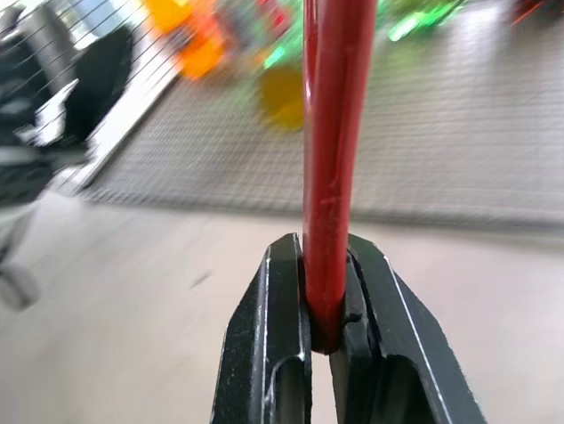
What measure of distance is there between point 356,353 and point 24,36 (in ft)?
0.59

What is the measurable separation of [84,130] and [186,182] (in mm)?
127

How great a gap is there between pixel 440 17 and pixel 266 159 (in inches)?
7.29

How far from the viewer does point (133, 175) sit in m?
0.35

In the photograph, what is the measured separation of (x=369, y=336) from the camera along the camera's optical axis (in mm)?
61

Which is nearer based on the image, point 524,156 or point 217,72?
point 524,156

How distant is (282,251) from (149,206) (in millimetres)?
259

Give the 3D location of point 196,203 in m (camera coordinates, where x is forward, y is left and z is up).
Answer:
(0.289, 0.071, 0.007)

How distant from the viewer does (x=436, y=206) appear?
20.6 centimetres

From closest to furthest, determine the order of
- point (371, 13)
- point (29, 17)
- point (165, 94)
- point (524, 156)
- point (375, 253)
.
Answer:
point (371, 13)
point (375, 253)
point (29, 17)
point (524, 156)
point (165, 94)

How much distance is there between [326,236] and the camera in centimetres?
6.0

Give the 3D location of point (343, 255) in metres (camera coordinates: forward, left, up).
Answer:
(0.063, -0.011, -0.008)

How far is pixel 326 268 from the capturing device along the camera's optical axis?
0.06 m

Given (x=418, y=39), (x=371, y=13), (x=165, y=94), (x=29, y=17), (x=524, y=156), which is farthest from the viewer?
(x=165, y=94)

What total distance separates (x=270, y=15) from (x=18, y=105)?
0.24 metres

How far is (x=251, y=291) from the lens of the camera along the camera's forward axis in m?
0.07

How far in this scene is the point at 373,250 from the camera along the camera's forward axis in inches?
3.13

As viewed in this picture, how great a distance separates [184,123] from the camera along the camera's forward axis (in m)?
0.37

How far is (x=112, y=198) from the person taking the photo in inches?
13.29

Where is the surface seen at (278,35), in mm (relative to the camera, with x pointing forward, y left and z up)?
(339, 3, 172)

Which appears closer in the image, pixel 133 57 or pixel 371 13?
pixel 371 13

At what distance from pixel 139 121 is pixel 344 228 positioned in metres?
0.42

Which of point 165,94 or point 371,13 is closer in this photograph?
point 371,13
